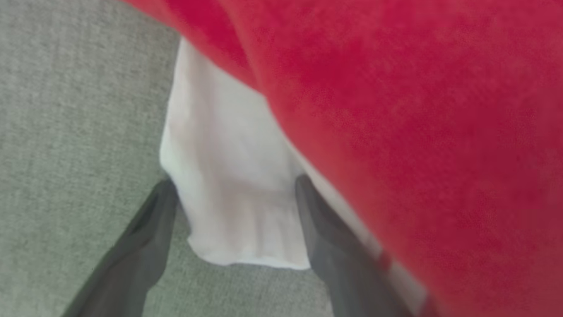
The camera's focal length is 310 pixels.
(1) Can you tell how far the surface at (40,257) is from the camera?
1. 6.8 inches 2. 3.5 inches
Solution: 2.
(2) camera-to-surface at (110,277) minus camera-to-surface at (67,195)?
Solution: -0.9 inches
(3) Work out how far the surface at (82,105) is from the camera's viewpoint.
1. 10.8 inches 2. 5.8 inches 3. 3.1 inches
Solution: 3.
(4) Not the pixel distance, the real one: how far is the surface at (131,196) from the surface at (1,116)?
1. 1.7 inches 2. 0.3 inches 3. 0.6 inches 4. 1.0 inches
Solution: 1.
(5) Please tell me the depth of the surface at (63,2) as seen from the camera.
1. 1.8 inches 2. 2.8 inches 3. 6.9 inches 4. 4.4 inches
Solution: 2.
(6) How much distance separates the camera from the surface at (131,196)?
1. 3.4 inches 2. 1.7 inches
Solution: 1.
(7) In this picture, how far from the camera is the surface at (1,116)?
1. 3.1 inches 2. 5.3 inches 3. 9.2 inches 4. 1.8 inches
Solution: 1.
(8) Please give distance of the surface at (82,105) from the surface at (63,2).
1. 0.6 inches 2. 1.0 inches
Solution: 2.
